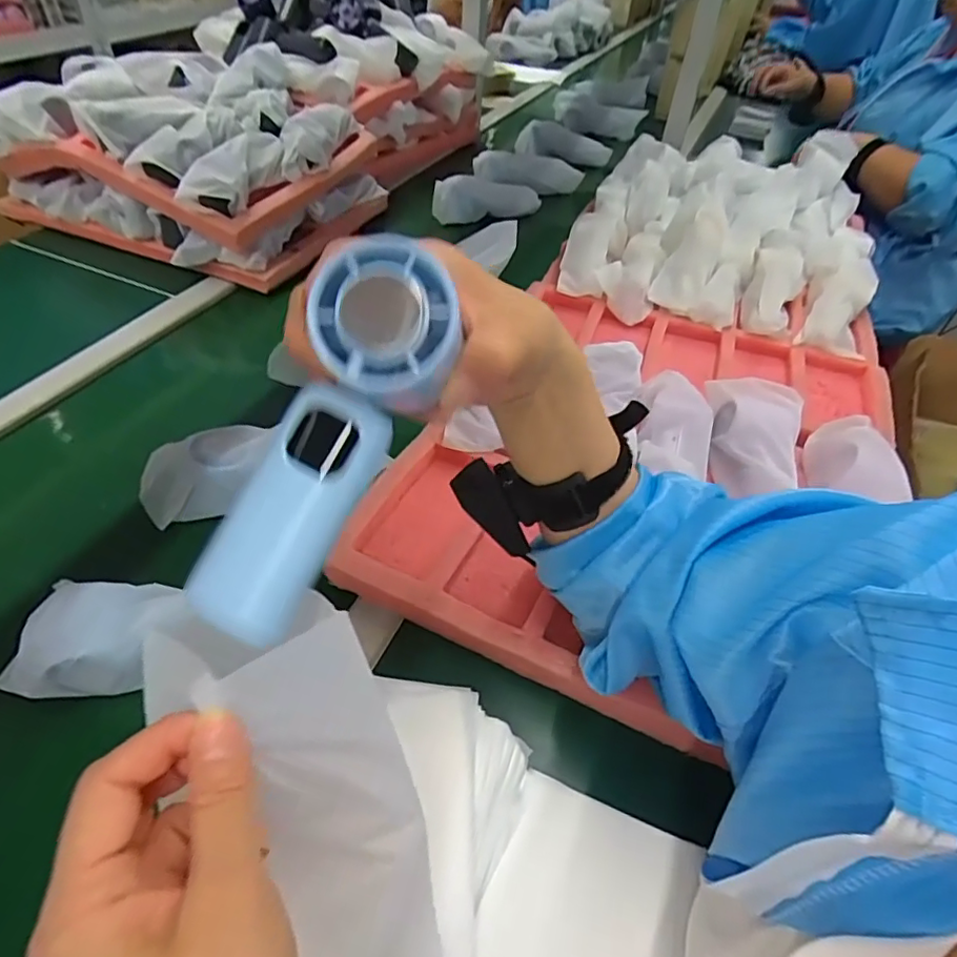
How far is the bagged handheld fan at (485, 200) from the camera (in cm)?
100.6
